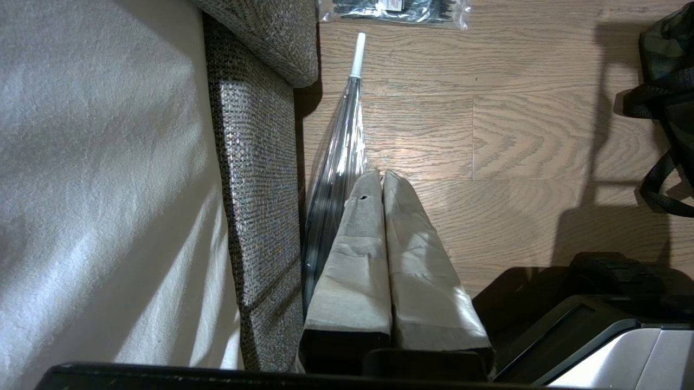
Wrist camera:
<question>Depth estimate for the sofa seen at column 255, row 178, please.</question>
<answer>Maybe 10.9 inches.</answer>
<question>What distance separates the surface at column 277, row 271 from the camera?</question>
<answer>About 13.1 inches from the camera.</answer>
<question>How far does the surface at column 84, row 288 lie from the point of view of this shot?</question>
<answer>Estimated at 4.6 inches.</answer>
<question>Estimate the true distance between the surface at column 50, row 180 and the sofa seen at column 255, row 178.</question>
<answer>Just about 6.7 inches.</answer>
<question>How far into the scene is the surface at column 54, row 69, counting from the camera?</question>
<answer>About 4.3 inches.</answer>
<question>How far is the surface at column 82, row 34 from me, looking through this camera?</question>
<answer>Roughly 4.7 inches.</answer>
